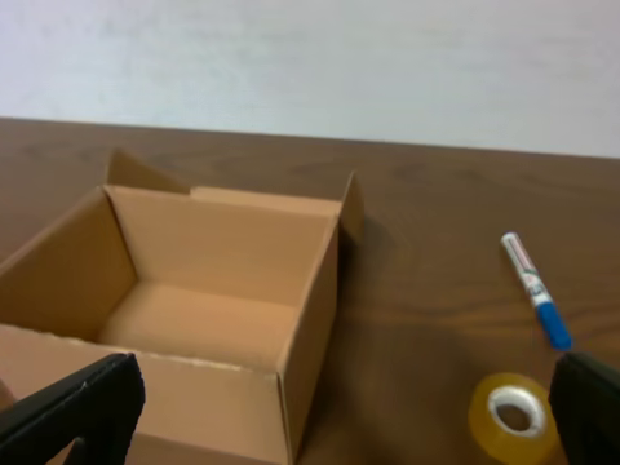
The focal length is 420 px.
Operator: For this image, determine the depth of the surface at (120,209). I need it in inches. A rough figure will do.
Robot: 14 inches
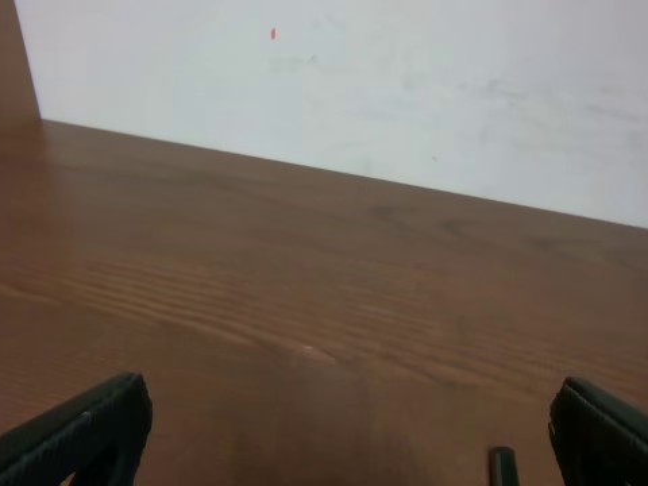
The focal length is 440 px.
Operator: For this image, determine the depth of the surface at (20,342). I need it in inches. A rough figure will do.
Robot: 13 inches
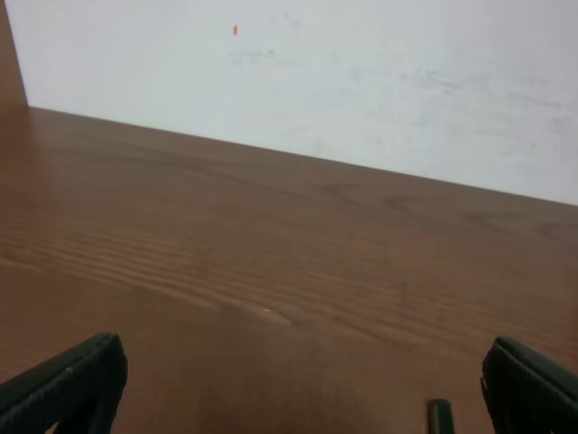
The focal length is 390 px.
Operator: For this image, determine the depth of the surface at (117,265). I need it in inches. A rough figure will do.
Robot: 15 inches
